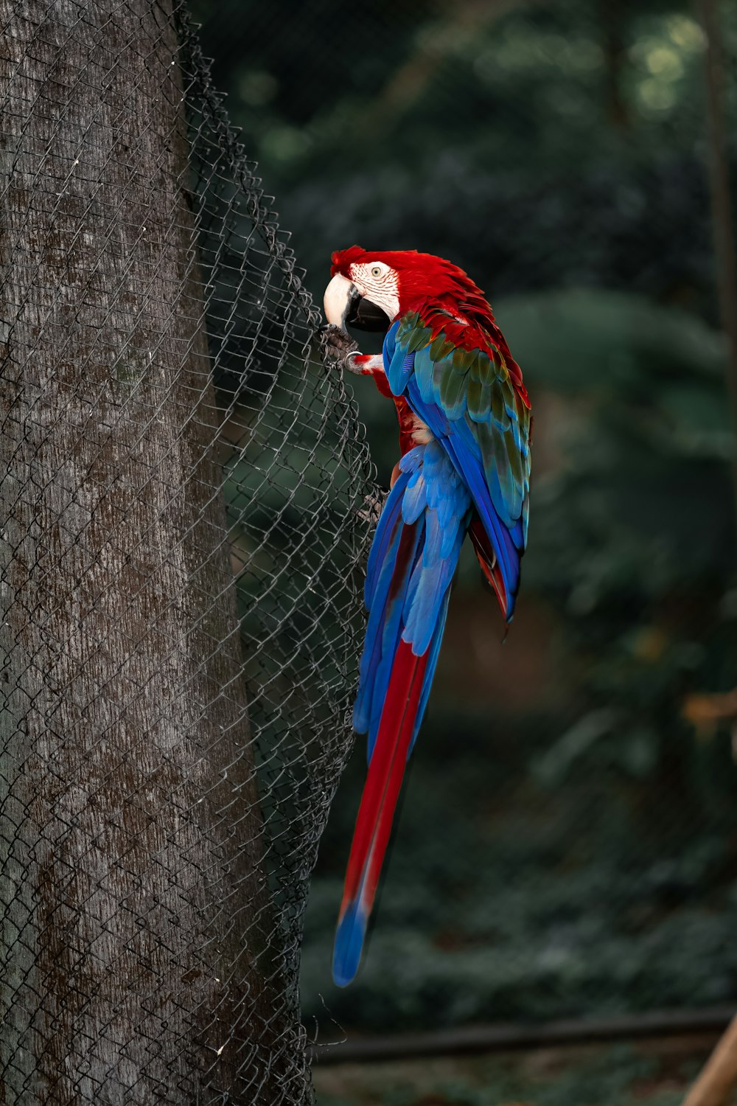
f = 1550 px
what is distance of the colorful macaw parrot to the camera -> 1.57 metres
